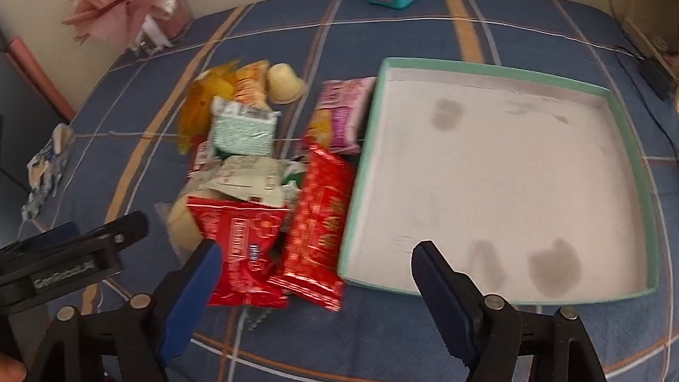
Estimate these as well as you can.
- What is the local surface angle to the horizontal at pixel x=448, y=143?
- 0 deg.
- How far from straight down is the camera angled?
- 30 deg.
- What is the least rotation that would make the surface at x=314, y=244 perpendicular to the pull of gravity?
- 46 deg.
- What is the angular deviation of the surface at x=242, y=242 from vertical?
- 58 deg.
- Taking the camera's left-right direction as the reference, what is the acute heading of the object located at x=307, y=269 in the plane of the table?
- 77 deg.
